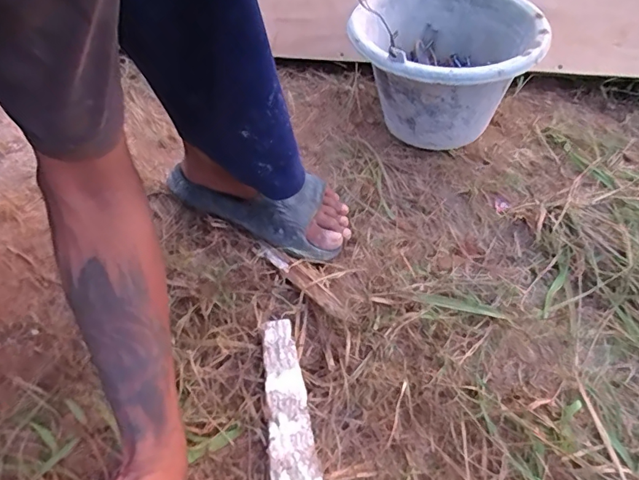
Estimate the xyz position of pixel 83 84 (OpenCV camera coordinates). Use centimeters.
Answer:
(-13.9, -9.2, 29.1)

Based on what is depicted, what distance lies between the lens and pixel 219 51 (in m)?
0.374

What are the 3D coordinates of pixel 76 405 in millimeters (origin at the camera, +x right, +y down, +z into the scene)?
(-247, 169, 507)

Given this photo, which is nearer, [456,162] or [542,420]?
[542,420]

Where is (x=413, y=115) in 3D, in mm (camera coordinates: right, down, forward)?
(131, -172, 640)

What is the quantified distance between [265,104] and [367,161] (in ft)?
0.984

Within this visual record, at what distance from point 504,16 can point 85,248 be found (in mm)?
613

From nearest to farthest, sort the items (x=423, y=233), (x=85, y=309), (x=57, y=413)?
(x=85, y=309), (x=57, y=413), (x=423, y=233)

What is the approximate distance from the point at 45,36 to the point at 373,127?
0.546m

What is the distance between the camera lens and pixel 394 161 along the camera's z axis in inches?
27.42

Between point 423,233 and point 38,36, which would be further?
point 423,233

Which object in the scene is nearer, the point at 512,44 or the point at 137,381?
the point at 137,381

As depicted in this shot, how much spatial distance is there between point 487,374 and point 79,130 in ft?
1.456

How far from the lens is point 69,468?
48.2cm

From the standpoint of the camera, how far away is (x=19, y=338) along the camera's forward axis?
56.7 cm

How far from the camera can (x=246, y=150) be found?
46.5cm

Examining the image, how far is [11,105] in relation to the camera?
11.43 inches

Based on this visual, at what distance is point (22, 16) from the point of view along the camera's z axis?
236 mm

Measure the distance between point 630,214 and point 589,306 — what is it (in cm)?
14.6

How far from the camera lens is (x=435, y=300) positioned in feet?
1.834

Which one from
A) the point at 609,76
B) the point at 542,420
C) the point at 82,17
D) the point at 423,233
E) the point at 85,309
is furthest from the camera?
the point at 609,76

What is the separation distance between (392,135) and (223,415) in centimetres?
45.4

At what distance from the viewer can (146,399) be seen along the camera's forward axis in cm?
42.2
